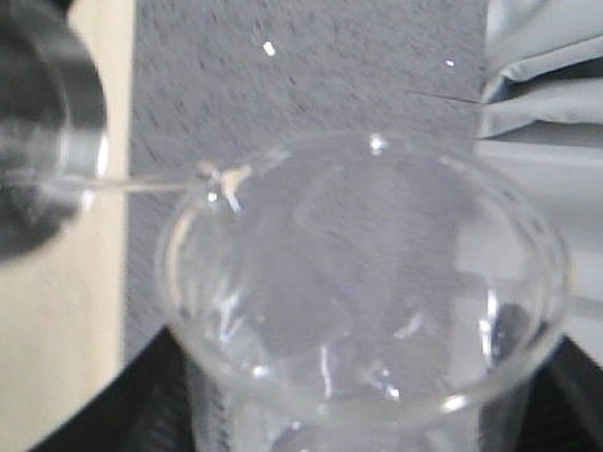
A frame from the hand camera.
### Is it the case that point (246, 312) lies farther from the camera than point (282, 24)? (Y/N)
N

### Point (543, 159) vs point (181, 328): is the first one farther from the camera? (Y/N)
Y

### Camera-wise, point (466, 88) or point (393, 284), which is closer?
Point (393, 284)

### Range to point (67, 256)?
Approx. 310 millimeters

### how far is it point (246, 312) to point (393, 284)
Approx. 31 millimeters

